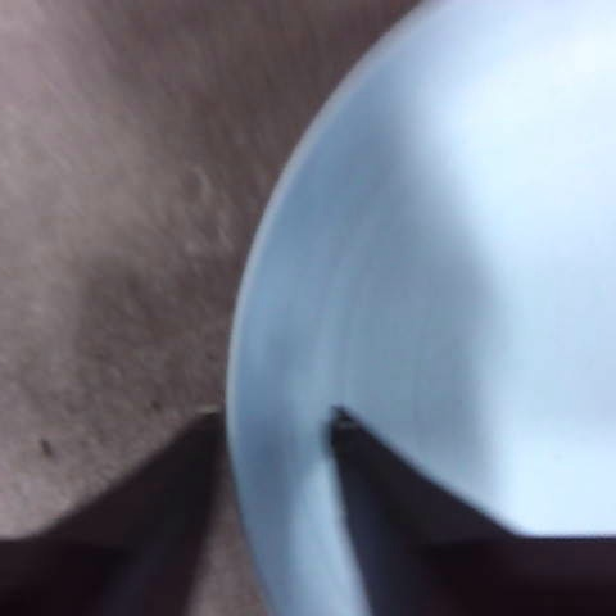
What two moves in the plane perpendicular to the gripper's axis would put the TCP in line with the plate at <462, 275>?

Right by 5 cm and up by 3 cm

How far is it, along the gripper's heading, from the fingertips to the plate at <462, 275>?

2 cm

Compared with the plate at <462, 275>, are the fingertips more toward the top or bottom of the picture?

Bottom

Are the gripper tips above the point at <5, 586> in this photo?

Yes

